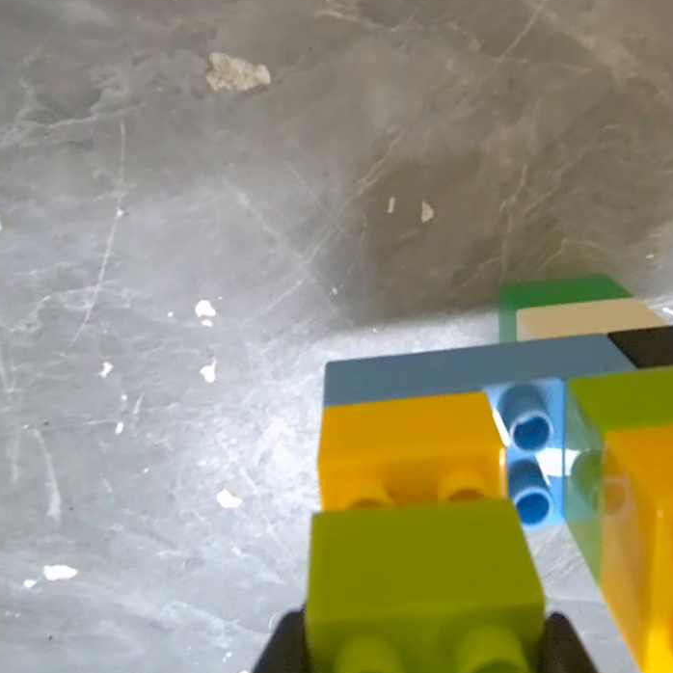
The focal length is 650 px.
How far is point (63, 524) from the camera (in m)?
0.19
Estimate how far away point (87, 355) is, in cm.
17.5
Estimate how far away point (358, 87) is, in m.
0.16
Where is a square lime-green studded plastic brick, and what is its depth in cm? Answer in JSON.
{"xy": [422, 608], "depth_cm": 8.3}
